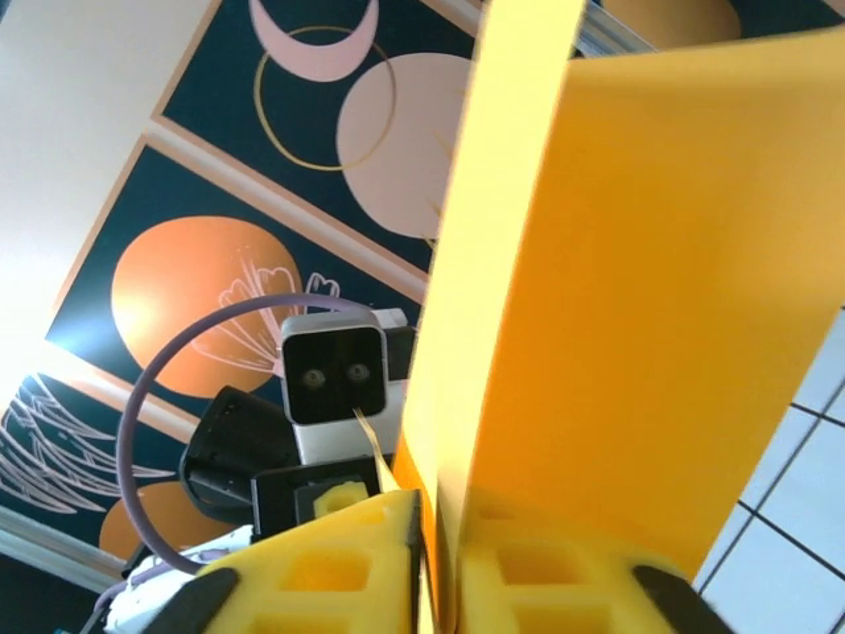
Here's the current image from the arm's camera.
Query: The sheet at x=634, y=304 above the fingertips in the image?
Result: yes
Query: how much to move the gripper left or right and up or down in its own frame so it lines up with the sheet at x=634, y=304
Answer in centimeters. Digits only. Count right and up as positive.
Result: (3.2, 3.8)
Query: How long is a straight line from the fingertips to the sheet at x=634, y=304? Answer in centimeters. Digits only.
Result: 5.0
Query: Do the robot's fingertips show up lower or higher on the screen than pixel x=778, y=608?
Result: higher
